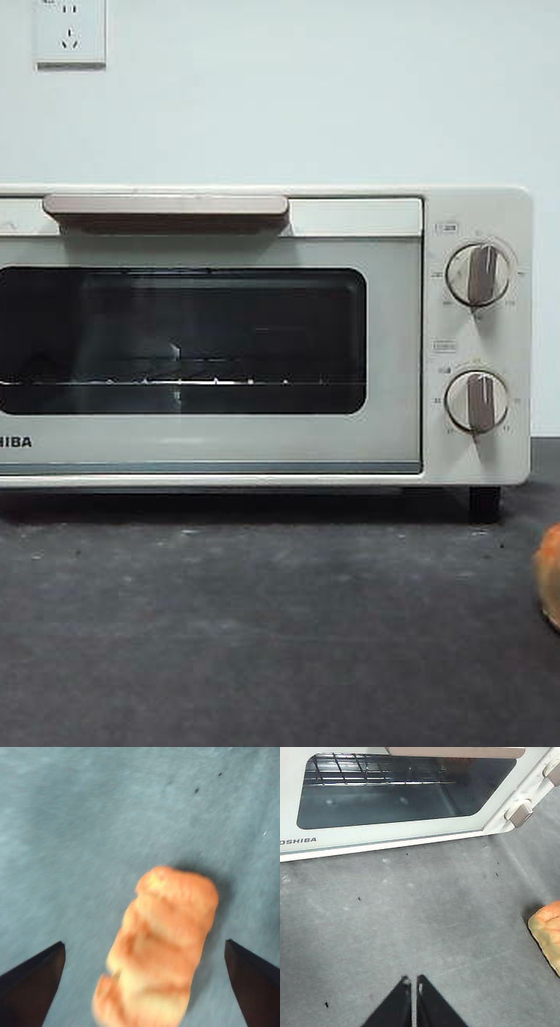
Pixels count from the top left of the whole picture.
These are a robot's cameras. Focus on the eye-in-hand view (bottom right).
In the wrist camera view, aligning the jaws with the oven at (394,792) takes a move of 1.1 in to the left and 2.1 in up.
Along the gripper's pointing direction, the oven at (394,792) lies ahead of the fingertips by 14.5 in.
